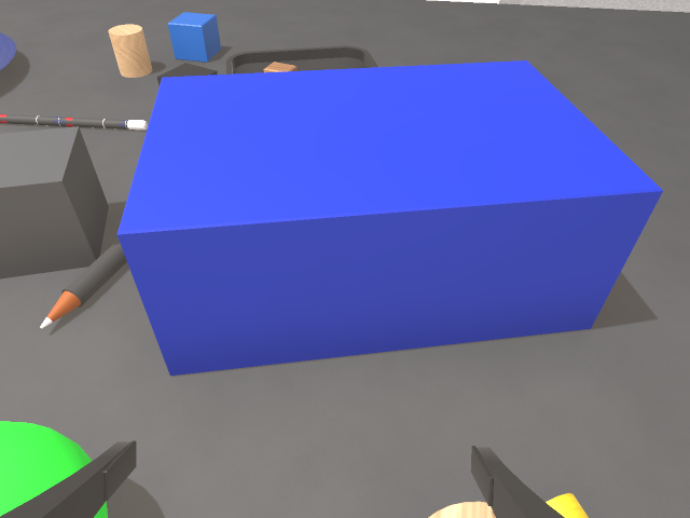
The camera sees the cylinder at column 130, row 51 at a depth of 18.3 inches.
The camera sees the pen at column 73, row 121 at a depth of 15.9 inches.
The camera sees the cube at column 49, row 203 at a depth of 10.2 inches.
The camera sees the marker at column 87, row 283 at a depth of 10.5 inches.
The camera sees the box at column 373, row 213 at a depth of 7.5 inches.
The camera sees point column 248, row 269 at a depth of 7.8 inches.
